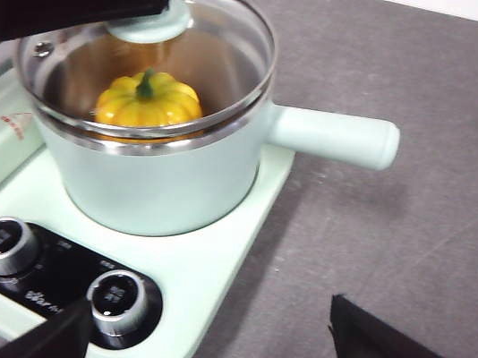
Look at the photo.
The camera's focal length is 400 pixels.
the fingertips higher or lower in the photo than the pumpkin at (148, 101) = Lower
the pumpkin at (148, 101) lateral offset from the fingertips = Left: 4.5cm
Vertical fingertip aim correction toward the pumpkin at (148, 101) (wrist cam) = Up
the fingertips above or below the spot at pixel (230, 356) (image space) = Above
